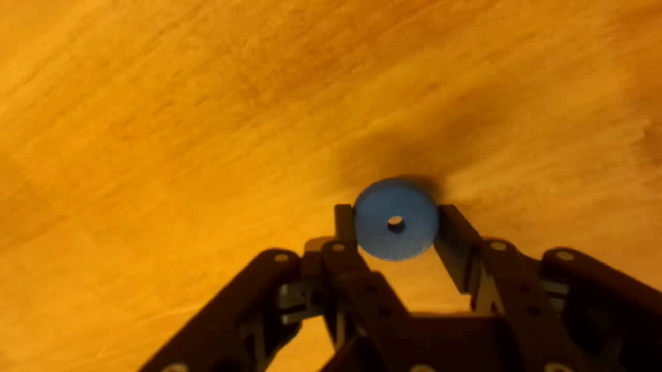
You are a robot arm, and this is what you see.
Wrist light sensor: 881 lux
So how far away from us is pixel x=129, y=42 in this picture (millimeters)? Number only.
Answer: 172
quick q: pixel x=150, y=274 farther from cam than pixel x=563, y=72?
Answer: Yes
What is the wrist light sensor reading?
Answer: 881 lux
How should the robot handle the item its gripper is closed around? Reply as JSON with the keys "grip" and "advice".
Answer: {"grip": "hold it by opposite sides of its outer edge", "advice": "keep a steady, moderate squeeze and lift it straight up so it doesn't slip or tilt"}
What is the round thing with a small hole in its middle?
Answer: It is a blue disk, like a thick washer or ring.
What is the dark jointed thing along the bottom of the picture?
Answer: It is the robot's own black two-fingered gripper.
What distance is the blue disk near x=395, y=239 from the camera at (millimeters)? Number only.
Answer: 161
